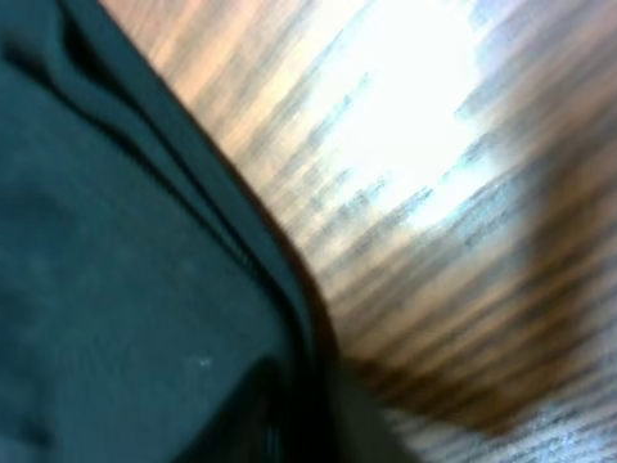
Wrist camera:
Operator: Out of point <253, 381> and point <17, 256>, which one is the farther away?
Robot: Point <17, 256>
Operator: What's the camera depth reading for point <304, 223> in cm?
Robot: 9.1 cm
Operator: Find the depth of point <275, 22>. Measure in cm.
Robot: 8.2 cm
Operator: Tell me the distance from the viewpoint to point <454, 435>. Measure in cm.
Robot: 8.9 cm
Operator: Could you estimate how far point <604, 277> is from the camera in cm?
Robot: 7.0 cm
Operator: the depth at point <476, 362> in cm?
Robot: 8.3 cm
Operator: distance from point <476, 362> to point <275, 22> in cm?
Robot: 7.8 cm
